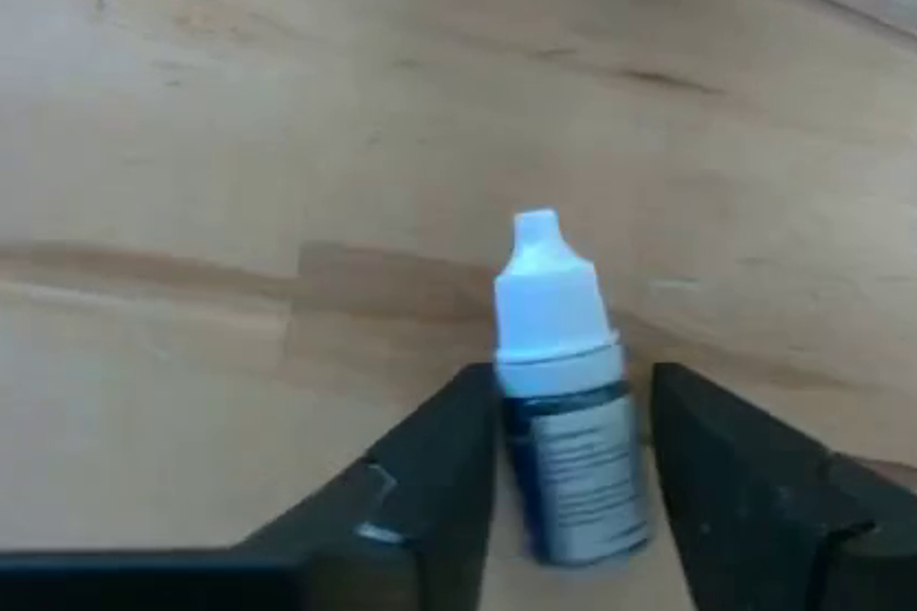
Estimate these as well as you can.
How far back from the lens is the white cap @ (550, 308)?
around 3.7 inches
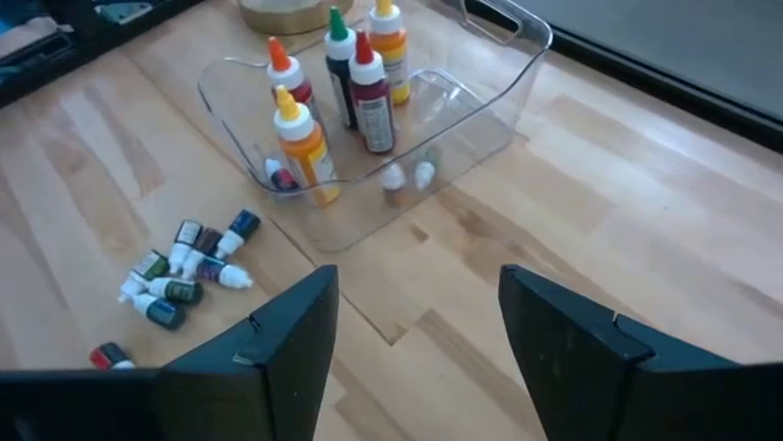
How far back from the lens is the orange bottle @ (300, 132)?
around 11.7 inches
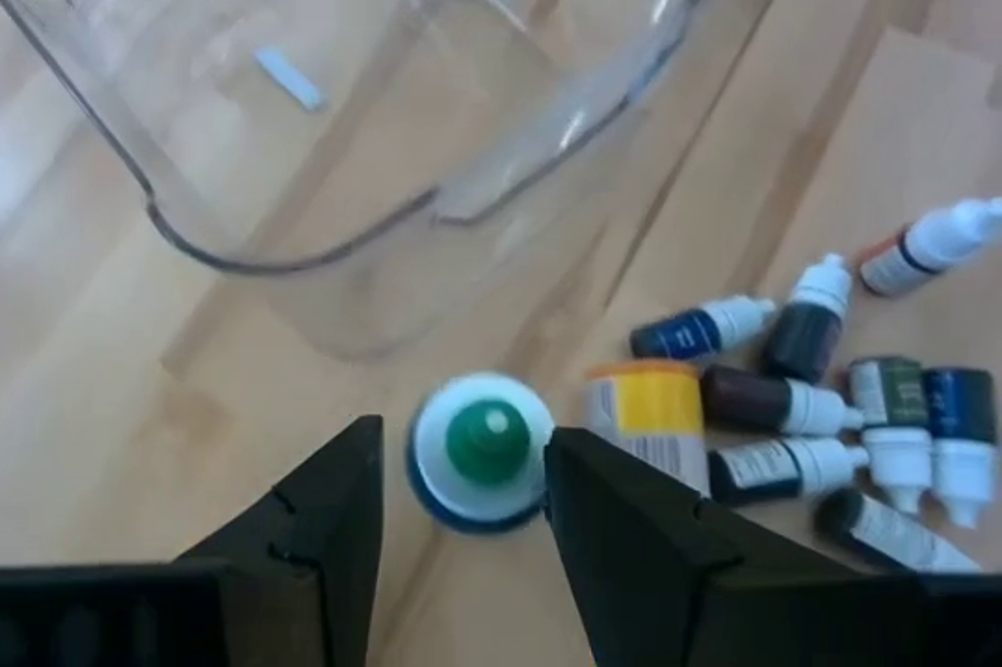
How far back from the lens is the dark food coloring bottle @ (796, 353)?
around 7.5 inches
